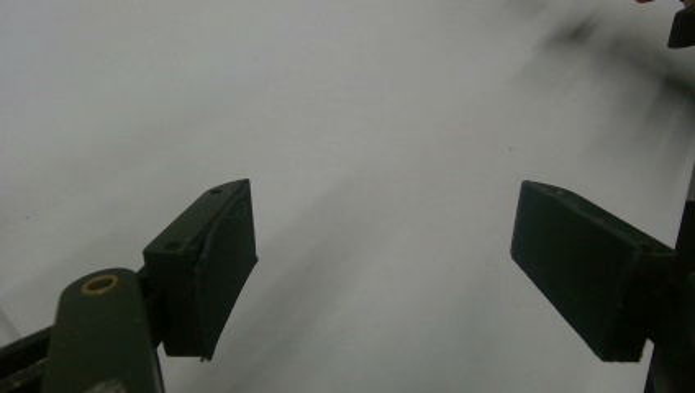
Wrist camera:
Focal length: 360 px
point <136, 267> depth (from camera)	14.0 cm
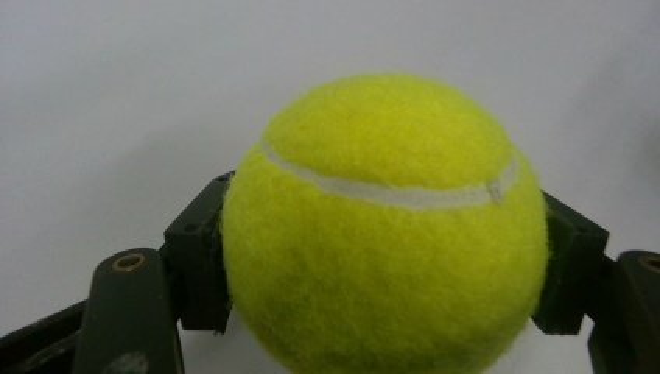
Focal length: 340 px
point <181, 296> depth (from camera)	7.2 cm
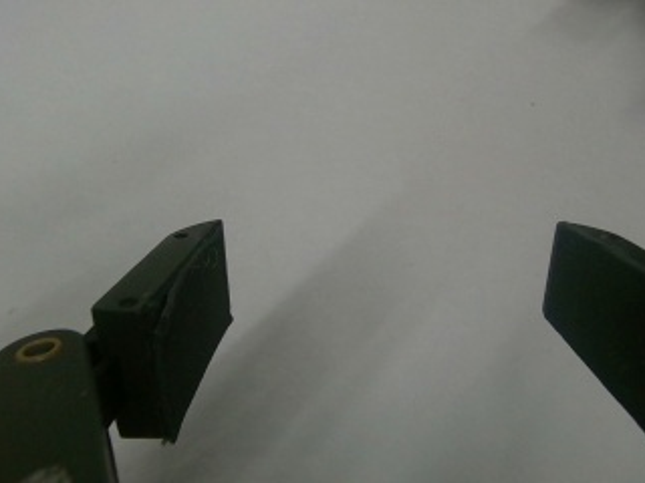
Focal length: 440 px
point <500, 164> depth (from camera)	19.0 cm
